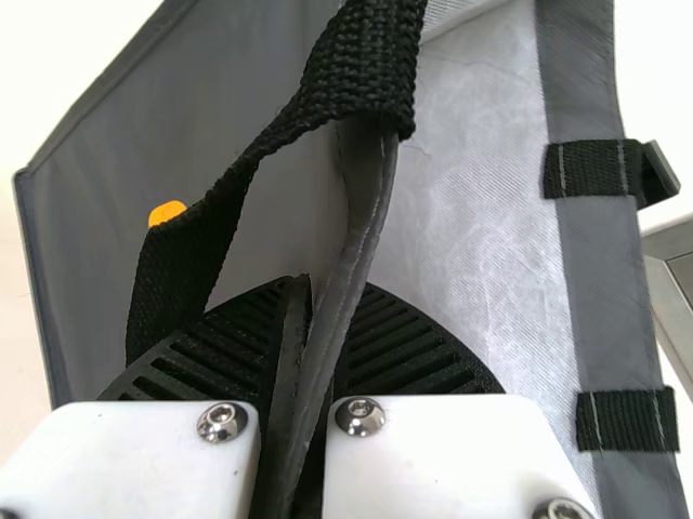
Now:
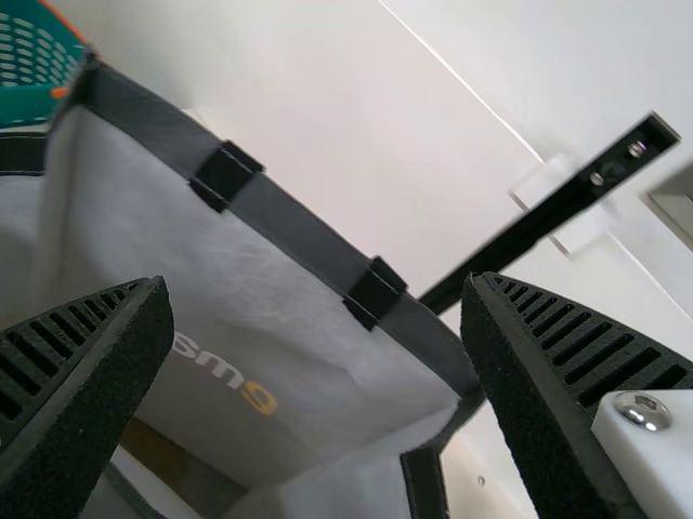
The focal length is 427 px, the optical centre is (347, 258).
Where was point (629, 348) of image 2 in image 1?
on the gripper
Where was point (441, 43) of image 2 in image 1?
out of view
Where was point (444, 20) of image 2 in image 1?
out of view
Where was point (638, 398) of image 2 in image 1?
on the gripper
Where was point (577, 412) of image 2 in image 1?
on the gripper
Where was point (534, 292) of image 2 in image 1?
on the gripper
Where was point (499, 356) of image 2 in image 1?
on the gripper
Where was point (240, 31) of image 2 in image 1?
out of view
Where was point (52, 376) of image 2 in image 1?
on the gripper
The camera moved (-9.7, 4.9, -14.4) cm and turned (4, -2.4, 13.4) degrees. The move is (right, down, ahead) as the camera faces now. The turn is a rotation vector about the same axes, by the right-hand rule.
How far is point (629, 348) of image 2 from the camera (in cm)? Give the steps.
Match in image 1: it moves with the camera, so can't triangulate
Depth by eye ≈ 7.7 cm
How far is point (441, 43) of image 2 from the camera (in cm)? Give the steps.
Match in image 1: out of view, so can't triangulate
Depth by eye ≈ 51.2 cm
